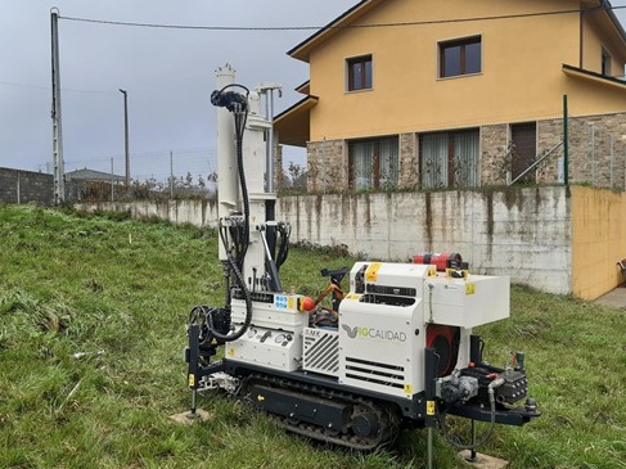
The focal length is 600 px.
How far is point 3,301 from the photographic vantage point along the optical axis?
645 cm

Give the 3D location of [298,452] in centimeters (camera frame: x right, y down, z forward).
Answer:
(-10, 152, 417)

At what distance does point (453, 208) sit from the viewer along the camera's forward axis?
42.1 feet

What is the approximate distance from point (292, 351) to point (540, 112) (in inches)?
515

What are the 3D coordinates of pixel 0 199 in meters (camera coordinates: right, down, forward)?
(-10.76, -1.20, 20.20)

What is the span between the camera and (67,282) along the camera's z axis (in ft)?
26.9

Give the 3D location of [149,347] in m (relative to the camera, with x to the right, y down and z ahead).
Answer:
(-1.75, 1.21, 6.35)

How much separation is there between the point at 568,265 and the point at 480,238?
5.66 feet

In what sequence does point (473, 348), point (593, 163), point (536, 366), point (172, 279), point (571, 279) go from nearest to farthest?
point (473, 348)
point (536, 366)
point (172, 279)
point (571, 279)
point (593, 163)

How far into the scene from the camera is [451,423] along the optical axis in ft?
16.5

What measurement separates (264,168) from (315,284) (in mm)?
5387

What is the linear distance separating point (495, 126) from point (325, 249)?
5743mm

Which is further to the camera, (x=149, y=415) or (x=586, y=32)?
(x=586, y=32)

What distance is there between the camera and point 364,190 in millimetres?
14309

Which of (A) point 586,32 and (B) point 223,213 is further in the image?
(A) point 586,32

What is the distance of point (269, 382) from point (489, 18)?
550 inches

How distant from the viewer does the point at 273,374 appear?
4684mm

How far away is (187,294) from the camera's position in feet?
28.4

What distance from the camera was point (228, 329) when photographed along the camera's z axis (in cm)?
509

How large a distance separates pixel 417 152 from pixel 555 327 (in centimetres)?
879

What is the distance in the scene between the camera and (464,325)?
3.88m

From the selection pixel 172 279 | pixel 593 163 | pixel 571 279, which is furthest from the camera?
pixel 593 163

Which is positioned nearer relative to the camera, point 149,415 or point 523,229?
point 149,415
